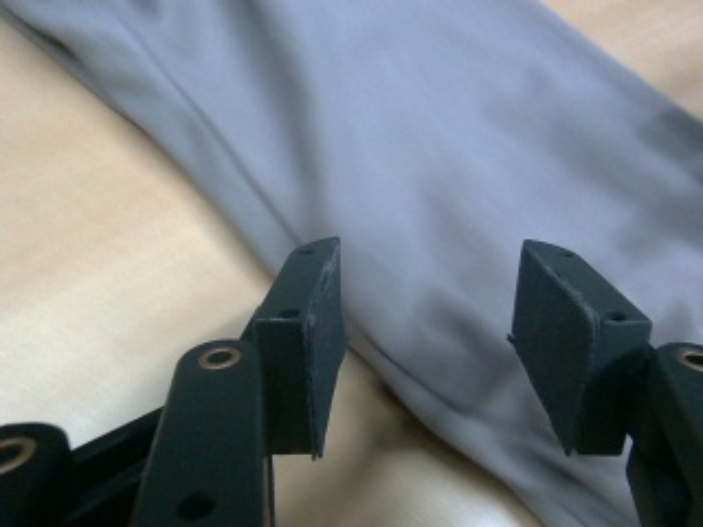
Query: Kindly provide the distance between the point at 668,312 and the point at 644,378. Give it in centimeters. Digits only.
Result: 11.1
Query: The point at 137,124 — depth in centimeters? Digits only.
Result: 17.3
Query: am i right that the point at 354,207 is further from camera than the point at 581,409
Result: Yes.
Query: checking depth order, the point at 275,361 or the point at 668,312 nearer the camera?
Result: point at 275,361
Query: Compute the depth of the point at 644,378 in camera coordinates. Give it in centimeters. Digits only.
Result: 6.8
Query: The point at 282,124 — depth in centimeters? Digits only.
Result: 17.5
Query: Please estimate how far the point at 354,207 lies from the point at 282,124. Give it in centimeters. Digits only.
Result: 4.4
